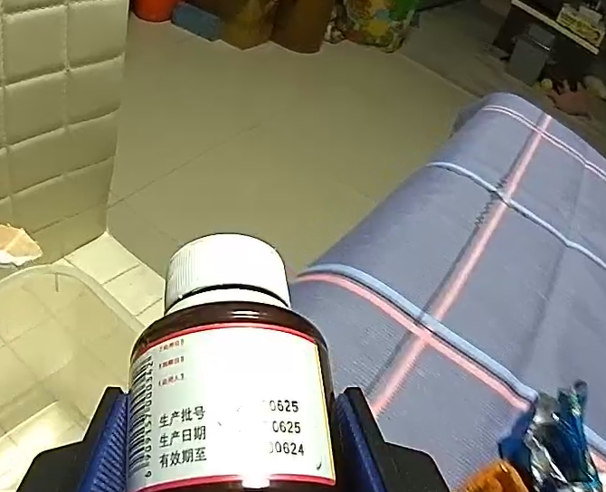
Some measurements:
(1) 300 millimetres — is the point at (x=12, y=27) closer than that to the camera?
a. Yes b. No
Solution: b. No
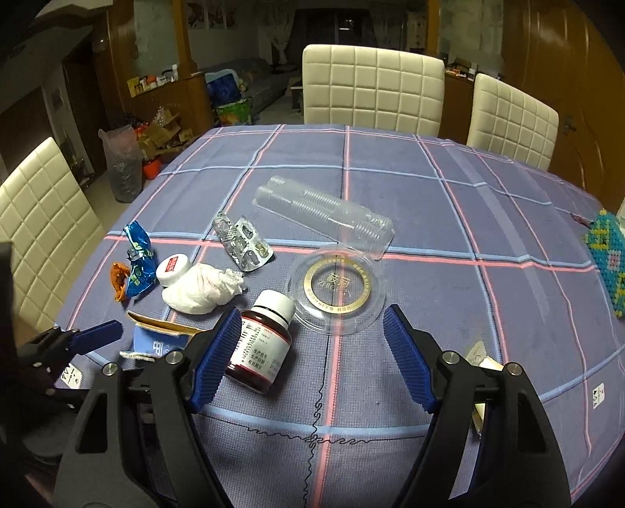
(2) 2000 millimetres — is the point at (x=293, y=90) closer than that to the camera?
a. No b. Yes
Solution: a. No
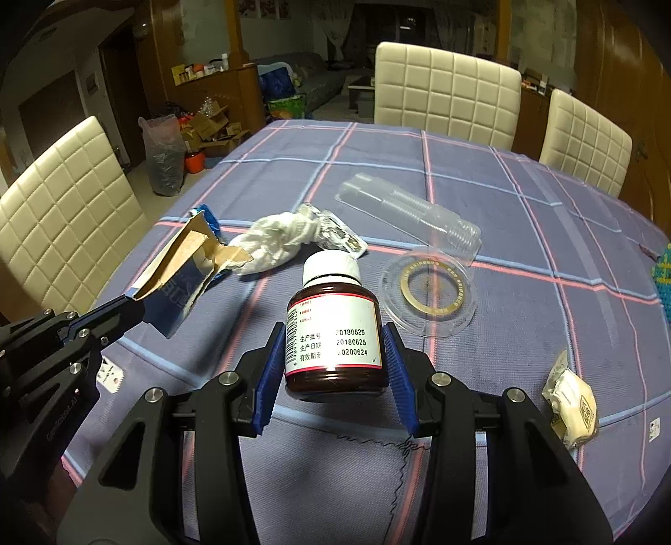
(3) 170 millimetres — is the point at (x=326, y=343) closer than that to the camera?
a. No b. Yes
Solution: b. Yes
